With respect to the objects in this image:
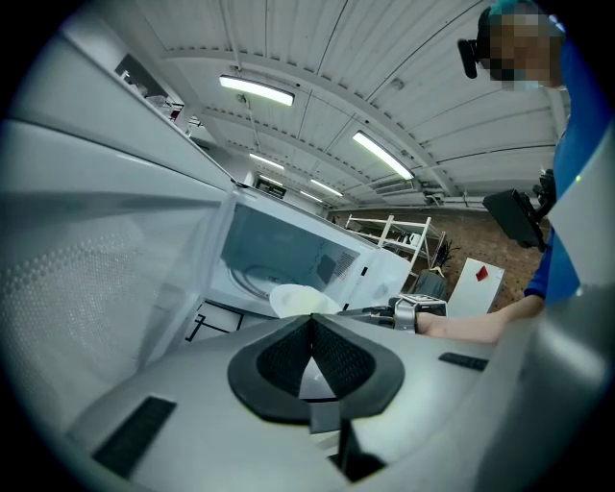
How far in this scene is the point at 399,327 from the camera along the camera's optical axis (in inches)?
6.57

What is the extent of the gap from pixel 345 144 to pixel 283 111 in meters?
1.484

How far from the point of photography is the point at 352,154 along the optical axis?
3013mm

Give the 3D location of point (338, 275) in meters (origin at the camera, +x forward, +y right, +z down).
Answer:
(0.386, 0.084, 0.082)

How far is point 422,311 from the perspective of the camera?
0.173 metres

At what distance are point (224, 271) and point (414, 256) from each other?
2811 millimetres

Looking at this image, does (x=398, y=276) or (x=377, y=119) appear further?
(x=377, y=119)

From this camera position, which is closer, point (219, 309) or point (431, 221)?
point (219, 309)

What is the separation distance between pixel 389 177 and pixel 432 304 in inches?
154.12

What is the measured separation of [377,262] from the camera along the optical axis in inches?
12.91

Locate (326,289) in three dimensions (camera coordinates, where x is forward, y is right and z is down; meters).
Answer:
(0.415, 0.053, 0.132)

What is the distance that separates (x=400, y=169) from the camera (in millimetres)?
2133

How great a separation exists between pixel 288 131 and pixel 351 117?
174.7 cm

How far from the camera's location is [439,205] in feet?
7.799

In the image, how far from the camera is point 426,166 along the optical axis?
1.904 meters

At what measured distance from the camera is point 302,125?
260.5 cm

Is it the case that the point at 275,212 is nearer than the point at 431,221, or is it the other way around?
the point at 275,212

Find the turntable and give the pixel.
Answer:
(254,277)
